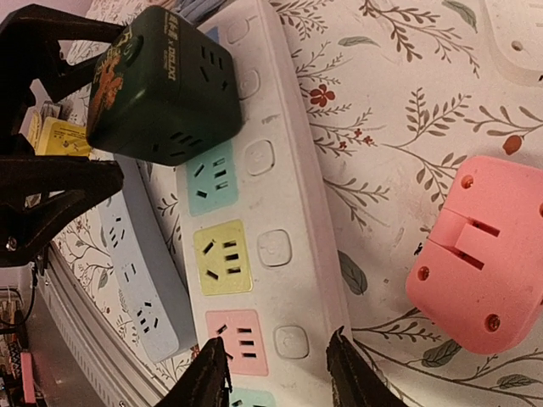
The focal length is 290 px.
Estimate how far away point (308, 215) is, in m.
0.12
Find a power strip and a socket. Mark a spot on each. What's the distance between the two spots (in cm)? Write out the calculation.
Power strip: pixel (260, 252), depth ≈ 12.5 cm
Socket: pixel (219, 245), depth ≈ 13.8 cm
Gap across the image ≈ 2.1 cm
Depth gap = 13.8 − 12.5 = 1.3 cm
Distance = √(gap across the image² + depth gap²) = √(2.1² + 1.3²) = 2.5 cm
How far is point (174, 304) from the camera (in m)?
0.17
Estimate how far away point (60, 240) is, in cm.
34.5
